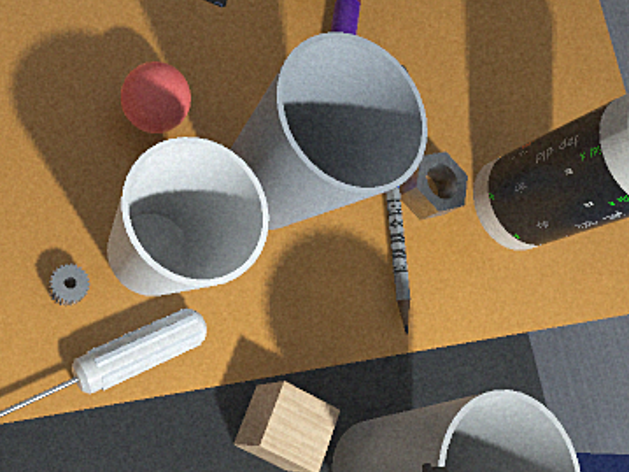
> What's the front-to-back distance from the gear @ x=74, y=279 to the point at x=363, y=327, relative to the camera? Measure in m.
0.090
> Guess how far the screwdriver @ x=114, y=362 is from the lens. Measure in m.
0.338
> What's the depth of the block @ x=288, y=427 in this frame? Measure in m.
0.358
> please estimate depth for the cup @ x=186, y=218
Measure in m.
0.382
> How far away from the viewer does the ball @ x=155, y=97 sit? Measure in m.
0.369
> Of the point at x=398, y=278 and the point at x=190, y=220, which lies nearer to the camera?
point at x=190, y=220
